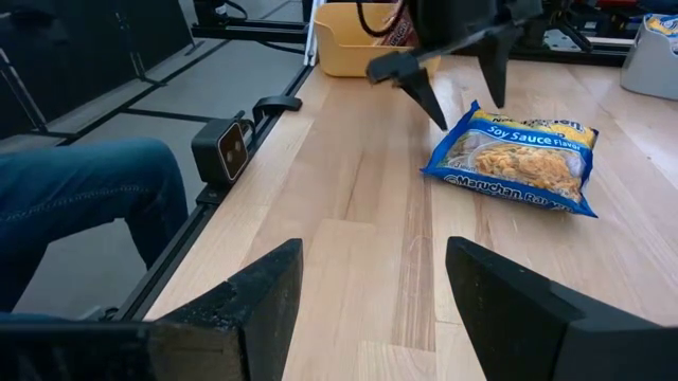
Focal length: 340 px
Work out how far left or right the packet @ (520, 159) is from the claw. Something like 14 cm right.
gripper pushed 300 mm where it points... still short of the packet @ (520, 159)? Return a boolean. False
